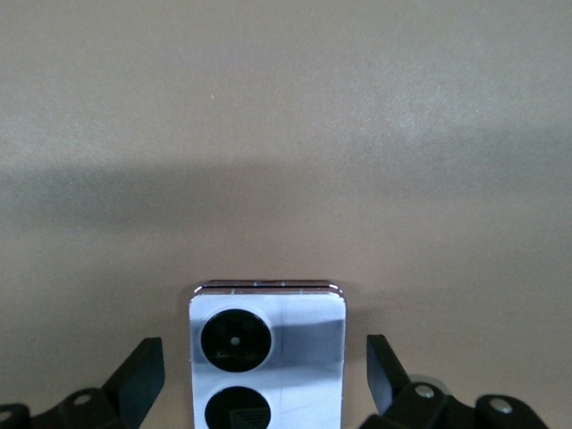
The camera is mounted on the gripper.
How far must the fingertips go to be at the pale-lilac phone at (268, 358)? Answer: Straight-line range from the fingertips to the pale-lilac phone at (268, 358): 8 mm.
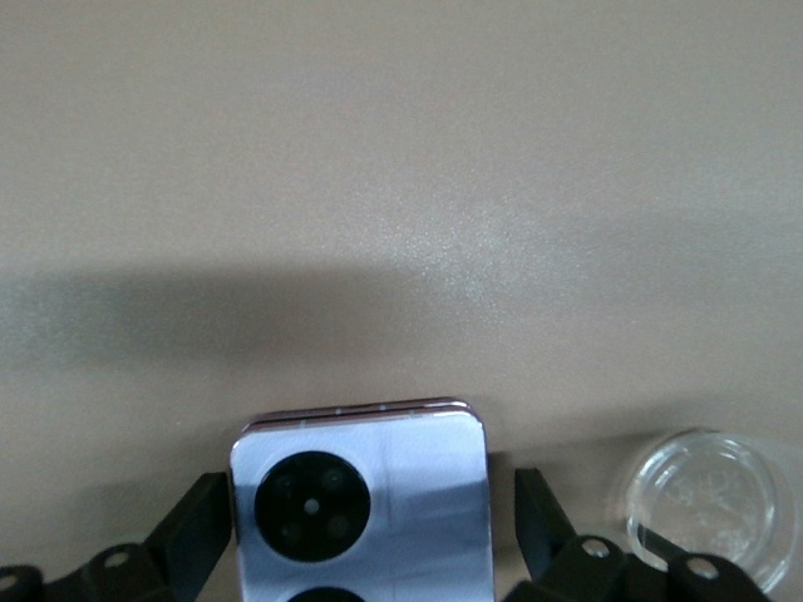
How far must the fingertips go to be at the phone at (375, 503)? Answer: Straight-line range from the fingertips to the phone at (375, 503): 24 mm.
